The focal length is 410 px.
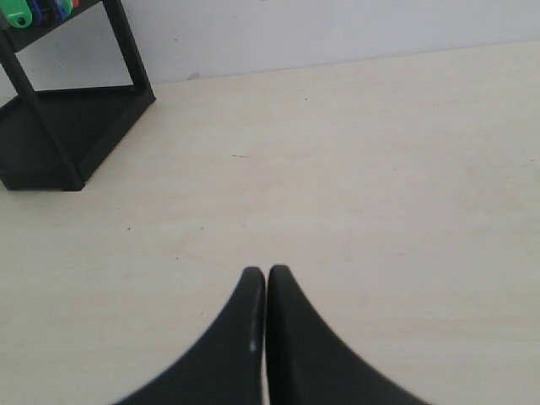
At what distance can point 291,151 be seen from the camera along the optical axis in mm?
465

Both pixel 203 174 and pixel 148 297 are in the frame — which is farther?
pixel 203 174

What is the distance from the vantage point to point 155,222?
1.332ft

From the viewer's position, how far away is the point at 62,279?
366 millimetres

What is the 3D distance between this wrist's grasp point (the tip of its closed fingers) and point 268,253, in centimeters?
23.2

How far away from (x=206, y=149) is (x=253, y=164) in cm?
7.3

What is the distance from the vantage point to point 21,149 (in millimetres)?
521

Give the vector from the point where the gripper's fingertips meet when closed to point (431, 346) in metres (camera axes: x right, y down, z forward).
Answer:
(0.105, 0.071, 0.149)

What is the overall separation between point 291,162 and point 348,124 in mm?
94

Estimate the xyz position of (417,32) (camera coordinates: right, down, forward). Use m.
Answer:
(0.211, -0.217, 0.595)

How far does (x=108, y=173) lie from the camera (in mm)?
488

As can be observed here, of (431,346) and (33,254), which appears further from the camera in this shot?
(33,254)

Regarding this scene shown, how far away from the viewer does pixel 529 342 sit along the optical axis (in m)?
0.26

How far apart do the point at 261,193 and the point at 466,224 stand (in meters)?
0.18

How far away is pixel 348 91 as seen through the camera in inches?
21.79

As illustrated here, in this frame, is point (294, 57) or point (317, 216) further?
point (294, 57)

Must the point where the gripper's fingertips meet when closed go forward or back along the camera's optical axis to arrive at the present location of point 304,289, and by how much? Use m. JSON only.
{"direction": "forward", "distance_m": 0.197}

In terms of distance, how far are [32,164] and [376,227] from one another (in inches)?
15.42

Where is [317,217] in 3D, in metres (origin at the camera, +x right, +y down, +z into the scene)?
(0.044, 0.029, 0.376)

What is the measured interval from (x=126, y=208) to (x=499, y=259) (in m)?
0.34

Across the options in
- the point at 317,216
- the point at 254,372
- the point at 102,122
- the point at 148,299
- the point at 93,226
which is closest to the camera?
the point at 254,372

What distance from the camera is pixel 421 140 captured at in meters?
0.44

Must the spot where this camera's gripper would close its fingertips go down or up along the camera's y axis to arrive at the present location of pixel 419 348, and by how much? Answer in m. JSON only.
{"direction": "down", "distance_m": 0.073}

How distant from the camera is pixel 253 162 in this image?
459mm

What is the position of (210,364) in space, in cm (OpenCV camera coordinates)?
(-1.0, 3.0, 7.0)

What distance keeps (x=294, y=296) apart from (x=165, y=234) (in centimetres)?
31.2

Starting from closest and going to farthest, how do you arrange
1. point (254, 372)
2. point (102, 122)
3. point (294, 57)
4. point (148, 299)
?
point (254, 372), point (148, 299), point (102, 122), point (294, 57)
